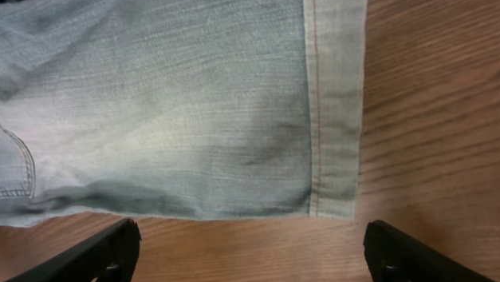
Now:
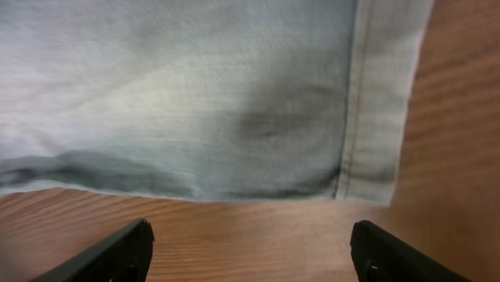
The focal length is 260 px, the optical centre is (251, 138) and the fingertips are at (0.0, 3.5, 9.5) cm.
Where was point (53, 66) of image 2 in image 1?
[83, 120]
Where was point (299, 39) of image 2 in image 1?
[268, 88]
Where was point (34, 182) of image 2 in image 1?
[69, 208]
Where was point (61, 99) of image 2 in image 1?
[89, 142]
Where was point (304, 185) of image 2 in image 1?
[284, 204]
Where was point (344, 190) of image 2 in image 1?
[316, 207]
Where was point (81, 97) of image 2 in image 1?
[104, 140]
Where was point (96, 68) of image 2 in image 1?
[114, 119]
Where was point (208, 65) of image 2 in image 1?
[200, 110]
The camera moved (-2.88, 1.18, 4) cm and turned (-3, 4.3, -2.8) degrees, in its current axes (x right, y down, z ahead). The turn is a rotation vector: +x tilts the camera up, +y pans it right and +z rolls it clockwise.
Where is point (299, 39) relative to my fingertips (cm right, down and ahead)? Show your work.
Same point in image 1: (268, 88)
Lens distortion: small
Corrected for the turn = (268, 88) rotated by (3, -4.3, 2.8) degrees = (251, 74)
Parallax in x = 251 - 299 = -48 px
Pixels from centre = 251 - 251 = 0 px
Depth = (focal length * move right - pixels from centre * move ahead) / parallax = (260 * (-2.88) - 0 * 4) / (-48) = (-748.8 - 0) / (-48) = -748.8 / (-48) = 15.6 cm
Right of the camera = (x - centre x) * depth / focal length = (299 - 251) * 15.6 / 260 = 2.9 cm
Down from the camera = (y - centre y) * depth / focal length = (39 - 138) * 15.6 / 260 = -5.9 cm
From the fingertips = (right, down, depth) - fingertips = (2.9, -5.9, 15.6) - (0.0, 3.5, 9.5) = (2.9, -9.4, 6.1) cm
Between the fingers? no
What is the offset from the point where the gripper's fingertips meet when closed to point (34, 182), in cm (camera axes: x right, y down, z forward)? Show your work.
Same point in image 1: (69, 208)
Lens distortion: small
Corrected for the turn = (69, 208) rotated by (3, -4.3, 2.8) degrees = (38, 187)
Parallax in y = 187 - 182 = 5 px, too small to triangulate
Depth ≈ 23.0 cm
Right of the camera ≈ -19.5 cm
Down from the camera ≈ 3.9 cm
From the fingertips = (right, down, depth) - fingertips = (-19.5, 3.9, 23.0) - (0.0, 3.5, 9.5) = (-19.5, 0.4, 13.5) cm
Between the fingers? no
